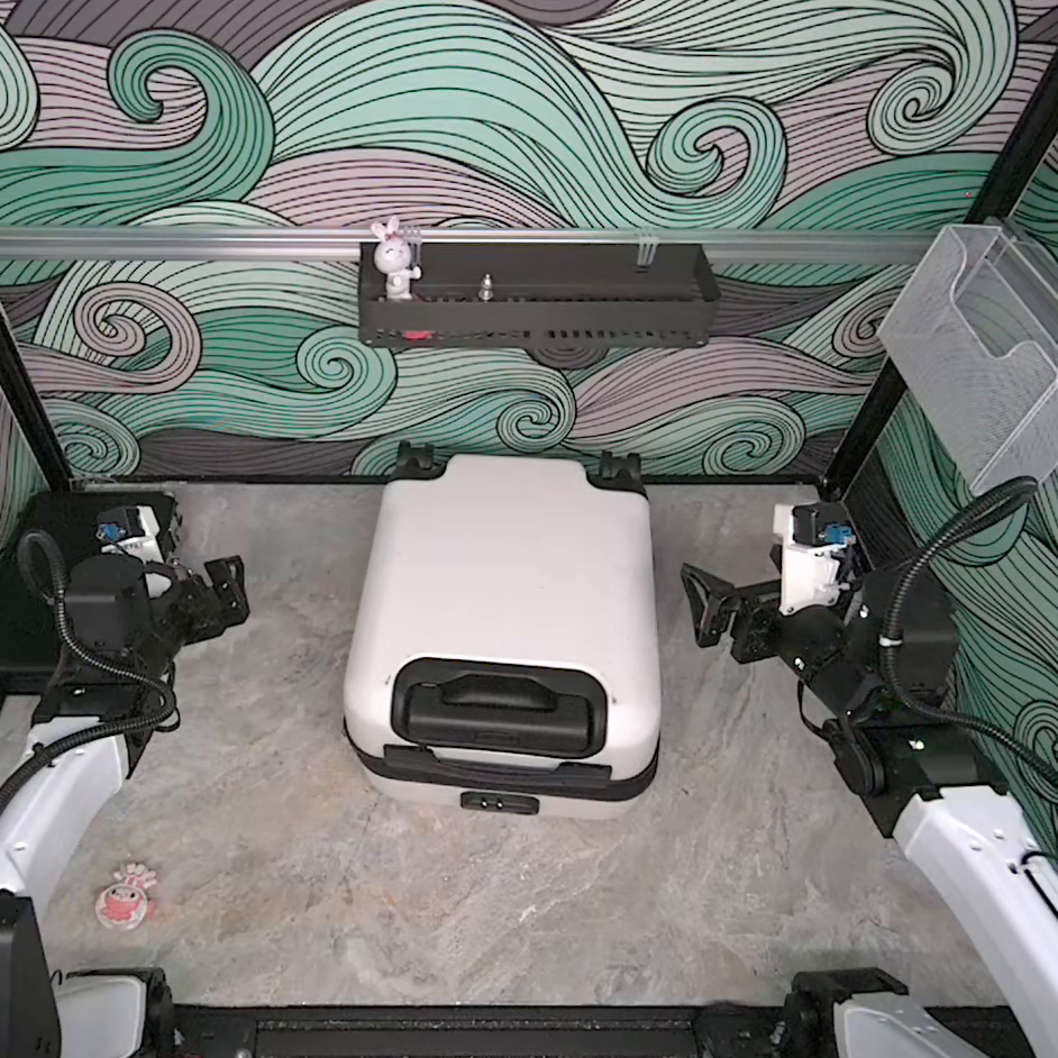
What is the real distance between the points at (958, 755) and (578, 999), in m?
0.430
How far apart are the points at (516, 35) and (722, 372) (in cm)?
52.3
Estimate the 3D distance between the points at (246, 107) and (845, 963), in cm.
107.2
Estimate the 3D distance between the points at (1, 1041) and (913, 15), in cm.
110.4
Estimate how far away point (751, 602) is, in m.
0.680
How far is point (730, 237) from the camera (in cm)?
97.2
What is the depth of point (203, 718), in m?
0.980
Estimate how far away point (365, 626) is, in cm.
84.0
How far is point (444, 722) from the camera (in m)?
0.759
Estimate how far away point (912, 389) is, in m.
0.946
